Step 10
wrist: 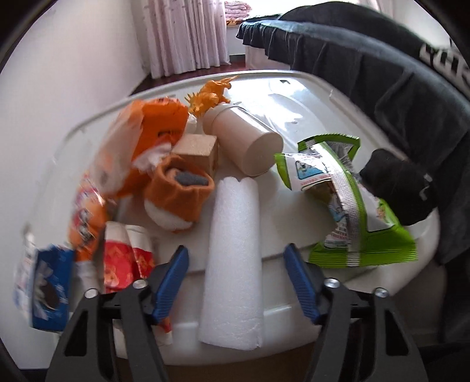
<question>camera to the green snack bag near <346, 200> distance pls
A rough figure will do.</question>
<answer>Measured from the camera, the green snack bag near <346, 200> is 8cm away.</answer>
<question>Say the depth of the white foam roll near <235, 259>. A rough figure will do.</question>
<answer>The picture puts the white foam roll near <235, 259> at a depth of 10cm.</answer>
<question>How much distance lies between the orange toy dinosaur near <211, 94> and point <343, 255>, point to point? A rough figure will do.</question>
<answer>Measured point to point, the orange toy dinosaur near <211, 94> and point <343, 255> are 23cm apart.</answer>
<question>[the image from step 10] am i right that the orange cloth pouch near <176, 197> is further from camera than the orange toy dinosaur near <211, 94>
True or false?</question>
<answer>False.</answer>
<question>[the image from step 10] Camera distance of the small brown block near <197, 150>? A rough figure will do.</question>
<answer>Looking through the camera, the small brown block near <197, 150> is about 14cm away.</answer>
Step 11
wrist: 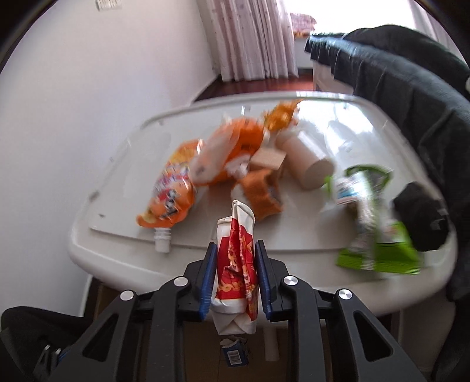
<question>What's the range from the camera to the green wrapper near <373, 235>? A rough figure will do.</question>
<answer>In this image, the depth of the green wrapper near <373, 235> is roughly 11cm.</answer>
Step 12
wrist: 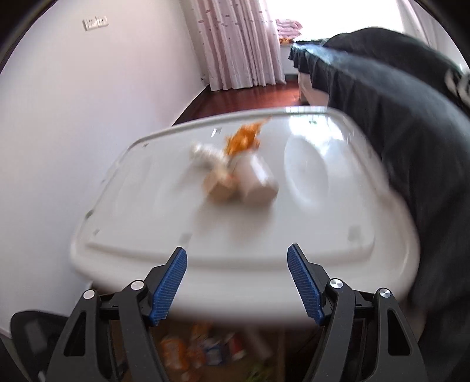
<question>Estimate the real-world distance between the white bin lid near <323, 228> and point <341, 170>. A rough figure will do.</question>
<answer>The white bin lid near <323, 228> and point <341, 170> sit about 12cm from each other.</answer>
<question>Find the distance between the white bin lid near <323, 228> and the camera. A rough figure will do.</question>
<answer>The white bin lid near <323, 228> appears at a camera distance of 21cm.</answer>
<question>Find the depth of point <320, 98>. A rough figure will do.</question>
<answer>In this image, the depth of point <320, 98> is roughly 72cm.</answer>
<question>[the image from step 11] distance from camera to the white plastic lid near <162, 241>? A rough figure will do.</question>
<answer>The distance from the camera to the white plastic lid near <162, 241> comes out to 18cm.</answer>
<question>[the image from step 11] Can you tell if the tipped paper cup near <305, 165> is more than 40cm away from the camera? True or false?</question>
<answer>False.</answer>
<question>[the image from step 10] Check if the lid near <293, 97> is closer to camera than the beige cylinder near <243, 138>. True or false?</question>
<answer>False.</answer>
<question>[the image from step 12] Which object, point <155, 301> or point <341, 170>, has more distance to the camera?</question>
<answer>Of the pair point <155, 301> and point <341, 170>, the one farther out is point <341, 170>.</answer>
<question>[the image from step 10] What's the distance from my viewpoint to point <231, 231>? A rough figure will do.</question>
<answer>The depth of point <231, 231> is 11cm.</answer>
